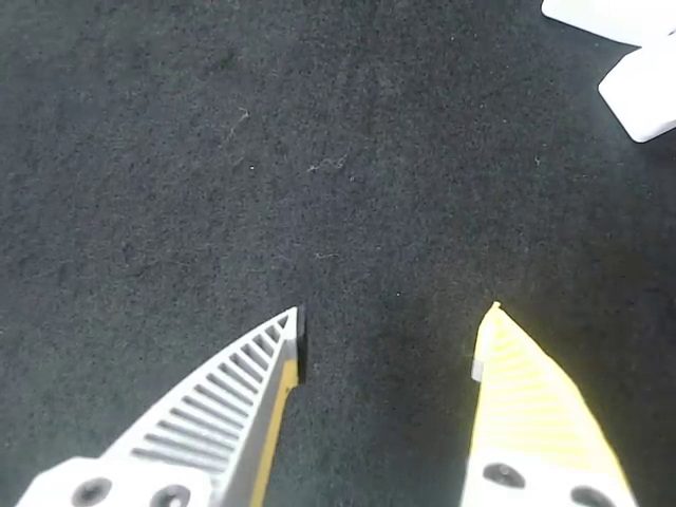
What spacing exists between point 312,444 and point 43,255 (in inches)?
4.84

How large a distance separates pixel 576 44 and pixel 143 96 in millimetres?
178

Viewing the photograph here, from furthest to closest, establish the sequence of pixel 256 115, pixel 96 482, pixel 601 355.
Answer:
1. pixel 256 115
2. pixel 601 355
3. pixel 96 482

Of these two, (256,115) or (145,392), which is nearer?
(145,392)

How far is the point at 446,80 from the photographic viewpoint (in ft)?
0.638

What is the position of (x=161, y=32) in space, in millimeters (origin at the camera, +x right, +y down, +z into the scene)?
(-71, -92, 205)

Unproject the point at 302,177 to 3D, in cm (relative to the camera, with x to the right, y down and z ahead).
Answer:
(-1.0, -2.7, 18.7)

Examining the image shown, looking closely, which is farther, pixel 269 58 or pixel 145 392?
pixel 269 58

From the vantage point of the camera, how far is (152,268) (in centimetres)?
18.1

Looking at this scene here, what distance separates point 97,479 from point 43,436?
120 mm

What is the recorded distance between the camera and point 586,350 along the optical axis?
0.168 meters

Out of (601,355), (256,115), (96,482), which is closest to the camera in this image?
(96,482)

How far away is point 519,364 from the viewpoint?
10.7 cm

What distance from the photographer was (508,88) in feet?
0.632

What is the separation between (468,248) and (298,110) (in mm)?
86

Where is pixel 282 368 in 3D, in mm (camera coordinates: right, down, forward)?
(-10, 28, 111)

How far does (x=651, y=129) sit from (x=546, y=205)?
0.150 feet

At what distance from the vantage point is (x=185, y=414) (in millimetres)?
91

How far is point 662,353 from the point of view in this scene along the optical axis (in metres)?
0.167

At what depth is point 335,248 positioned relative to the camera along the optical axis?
0.180 metres

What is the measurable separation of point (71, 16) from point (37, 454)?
0.178 meters

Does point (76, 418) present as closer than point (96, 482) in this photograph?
No

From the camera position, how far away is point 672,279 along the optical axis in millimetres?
173
